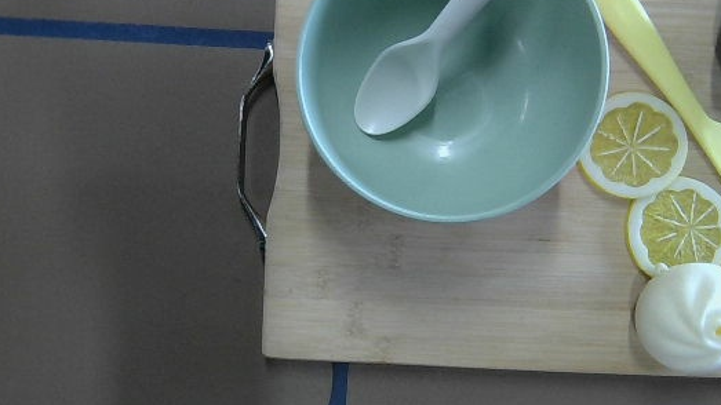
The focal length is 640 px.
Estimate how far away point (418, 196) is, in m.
0.302
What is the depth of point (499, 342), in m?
0.355
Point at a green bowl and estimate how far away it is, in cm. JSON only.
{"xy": [510, 119], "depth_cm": 32.2}
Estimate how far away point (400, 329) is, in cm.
35.4
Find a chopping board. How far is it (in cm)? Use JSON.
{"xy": [530, 289], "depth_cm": 35.4}
